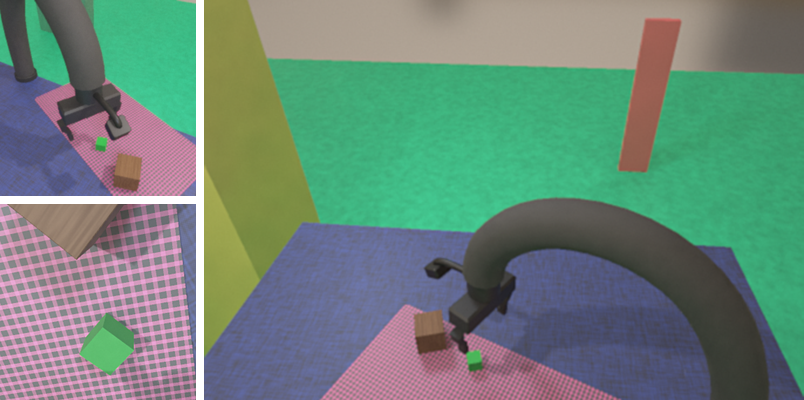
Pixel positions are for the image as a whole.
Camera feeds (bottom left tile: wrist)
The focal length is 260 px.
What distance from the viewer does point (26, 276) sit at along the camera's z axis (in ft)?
0.669

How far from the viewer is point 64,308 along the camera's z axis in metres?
0.209

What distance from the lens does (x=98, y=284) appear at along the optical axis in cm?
19.9

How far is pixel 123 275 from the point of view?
0.636ft

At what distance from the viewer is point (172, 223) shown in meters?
0.178

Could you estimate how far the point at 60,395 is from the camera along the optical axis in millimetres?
237

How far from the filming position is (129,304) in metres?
0.201

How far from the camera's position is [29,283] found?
0.674 ft
